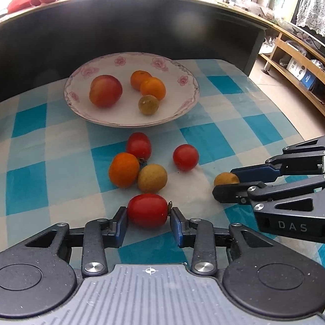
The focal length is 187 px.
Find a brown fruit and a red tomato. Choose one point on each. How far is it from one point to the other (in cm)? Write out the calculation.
Brown fruit: pixel (152, 178), depth ≈ 17.2 cm
Red tomato: pixel (147, 210), depth ≈ 14.0 cm
Gap across the image ≈ 2.3 cm
Depth gap = 17.2 - 14.0 = 3.2 cm
Total distance = sqrt(gap across the image^2 + depth gap^2) = sqrt(2.3^2 + 3.2^2) = 3.9 cm
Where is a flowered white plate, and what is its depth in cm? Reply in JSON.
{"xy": [183, 72], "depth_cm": 25.8}
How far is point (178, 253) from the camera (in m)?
0.155
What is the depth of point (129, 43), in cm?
26.3
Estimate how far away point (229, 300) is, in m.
0.043
